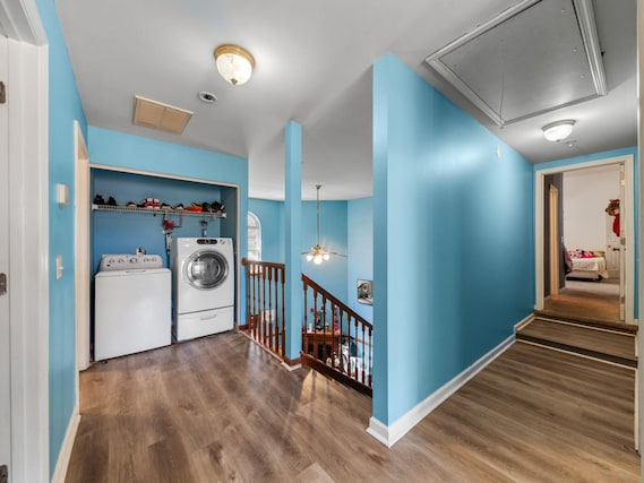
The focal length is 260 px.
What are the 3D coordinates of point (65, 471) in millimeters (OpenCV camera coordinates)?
(-1347, 1207, 1386)

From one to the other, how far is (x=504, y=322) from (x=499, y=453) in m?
1.88

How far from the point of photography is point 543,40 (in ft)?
4.78

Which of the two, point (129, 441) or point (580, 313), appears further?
point (580, 313)

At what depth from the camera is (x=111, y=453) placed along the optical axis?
152cm

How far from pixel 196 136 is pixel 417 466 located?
11.3 ft

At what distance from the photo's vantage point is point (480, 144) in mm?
2552

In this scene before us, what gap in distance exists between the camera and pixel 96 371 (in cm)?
247

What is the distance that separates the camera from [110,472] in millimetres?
1392

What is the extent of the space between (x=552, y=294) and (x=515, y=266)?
248cm

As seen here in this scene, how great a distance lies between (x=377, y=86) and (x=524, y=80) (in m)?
1.11

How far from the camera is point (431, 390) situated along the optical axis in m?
1.93

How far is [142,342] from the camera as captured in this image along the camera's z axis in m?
2.86

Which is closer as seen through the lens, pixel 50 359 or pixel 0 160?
pixel 0 160

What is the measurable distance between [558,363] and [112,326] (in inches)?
182

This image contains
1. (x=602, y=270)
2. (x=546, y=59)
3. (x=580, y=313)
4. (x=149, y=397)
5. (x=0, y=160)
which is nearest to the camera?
(x=0, y=160)

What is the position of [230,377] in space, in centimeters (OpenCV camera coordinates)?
(-81, 121, 232)

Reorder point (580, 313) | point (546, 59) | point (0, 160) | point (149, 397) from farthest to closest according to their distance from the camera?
1. point (580, 313)
2. point (149, 397)
3. point (546, 59)
4. point (0, 160)

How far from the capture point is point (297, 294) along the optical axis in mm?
2559

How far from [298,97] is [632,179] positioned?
423 cm

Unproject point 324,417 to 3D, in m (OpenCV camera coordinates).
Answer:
(0.02, 1.21, 1.78)

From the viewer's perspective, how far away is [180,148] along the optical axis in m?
3.20
